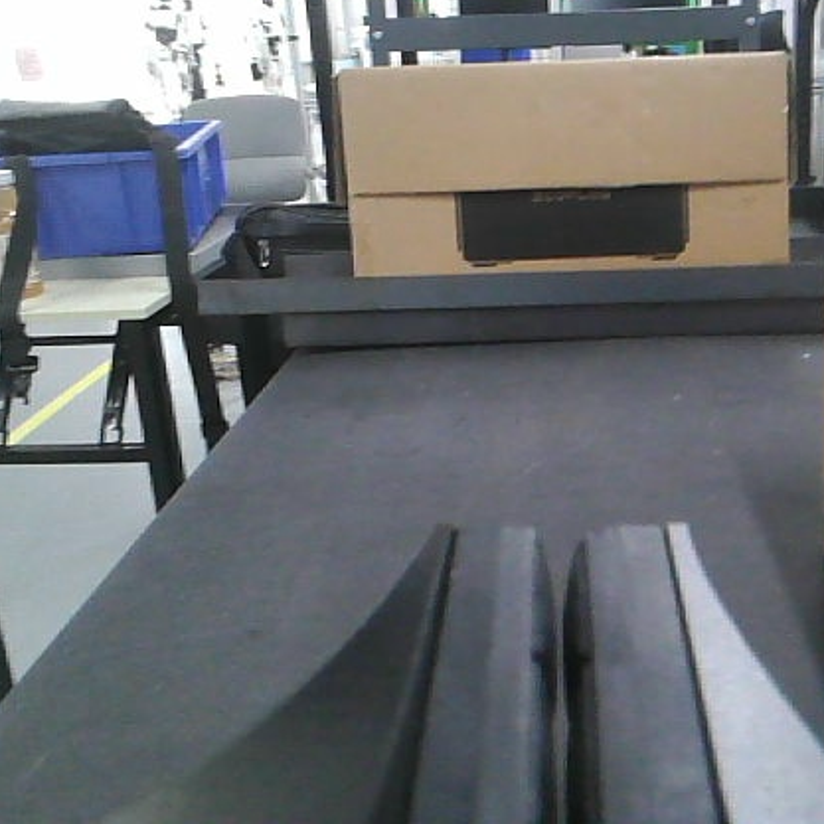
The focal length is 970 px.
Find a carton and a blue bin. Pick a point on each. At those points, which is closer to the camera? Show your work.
Carton: pixel (678, 133), depth ≈ 99.6 cm
Blue bin: pixel (99, 200), depth ≈ 143.7 cm
Compare the depths: 99.6 < 143.7
Closer: carton
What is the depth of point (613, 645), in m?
0.081
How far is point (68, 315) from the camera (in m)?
1.341
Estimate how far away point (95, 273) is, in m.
1.455
